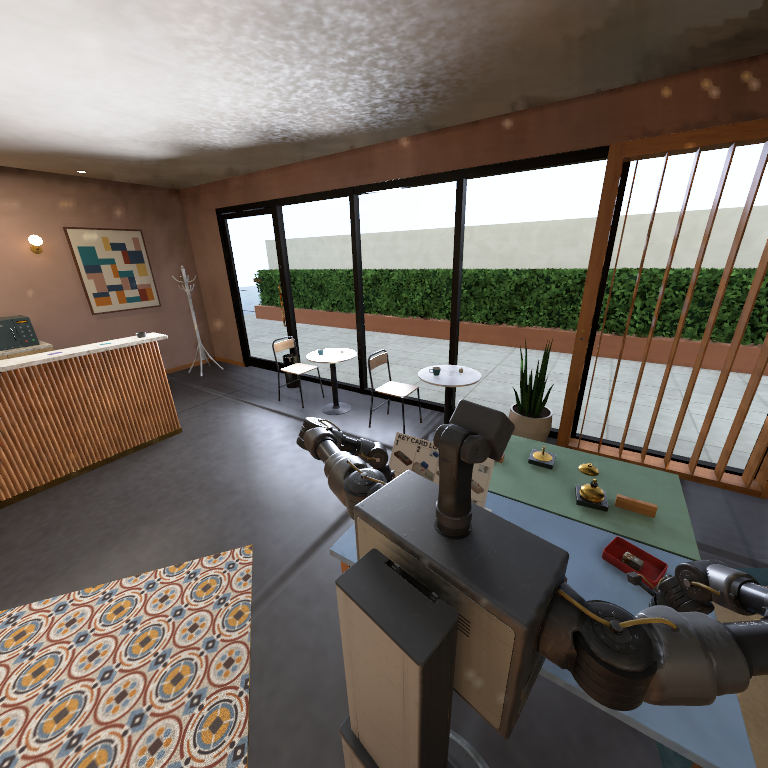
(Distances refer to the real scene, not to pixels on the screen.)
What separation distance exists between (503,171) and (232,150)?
280.7 cm

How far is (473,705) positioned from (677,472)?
10.599 ft

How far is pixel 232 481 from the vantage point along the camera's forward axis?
295.7cm

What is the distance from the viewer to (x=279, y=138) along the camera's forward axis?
10.734ft

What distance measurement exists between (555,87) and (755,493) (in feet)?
11.094

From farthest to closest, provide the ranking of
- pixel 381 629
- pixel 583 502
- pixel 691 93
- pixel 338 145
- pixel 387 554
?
1. pixel 338 145
2. pixel 691 93
3. pixel 583 502
4. pixel 387 554
5. pixel 381 629

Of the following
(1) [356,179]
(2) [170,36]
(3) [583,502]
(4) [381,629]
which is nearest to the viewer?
(4) [381,629]

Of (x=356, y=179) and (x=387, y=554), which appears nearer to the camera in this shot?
(x=387, y=554)

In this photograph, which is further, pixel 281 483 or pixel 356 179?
pixel 356 179

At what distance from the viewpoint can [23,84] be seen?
215.9cm

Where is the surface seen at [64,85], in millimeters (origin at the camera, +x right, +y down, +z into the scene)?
(-2071, -1935, 2185)

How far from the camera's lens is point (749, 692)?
146.7cm

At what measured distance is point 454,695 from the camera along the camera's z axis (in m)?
1.486

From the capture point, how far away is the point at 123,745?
53.57 inches

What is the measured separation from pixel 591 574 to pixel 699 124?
9.927 ft

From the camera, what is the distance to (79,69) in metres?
2.010

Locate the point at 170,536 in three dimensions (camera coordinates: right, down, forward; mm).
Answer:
(-1511, 1079, 2387)

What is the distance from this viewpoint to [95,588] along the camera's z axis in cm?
202.0

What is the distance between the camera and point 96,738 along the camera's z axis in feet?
4.537

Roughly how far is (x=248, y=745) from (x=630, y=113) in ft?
13.986

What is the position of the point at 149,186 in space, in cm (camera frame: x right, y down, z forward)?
(-357.6, -301.1, 514.2)

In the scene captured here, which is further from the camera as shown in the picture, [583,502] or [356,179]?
[356,179]

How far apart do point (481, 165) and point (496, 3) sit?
60.48 inches
